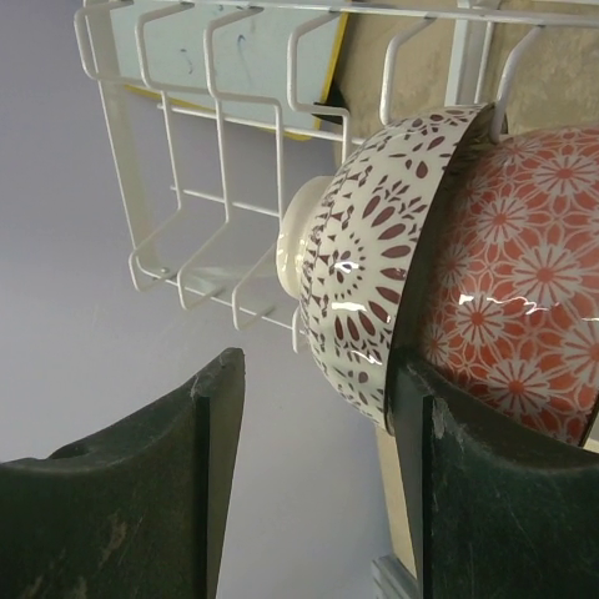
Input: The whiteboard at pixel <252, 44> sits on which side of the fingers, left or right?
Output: Left.
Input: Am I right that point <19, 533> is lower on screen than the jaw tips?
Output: Yes.
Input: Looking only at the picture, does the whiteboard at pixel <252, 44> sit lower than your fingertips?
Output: No.
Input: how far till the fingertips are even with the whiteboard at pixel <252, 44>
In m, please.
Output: 0.361 m.
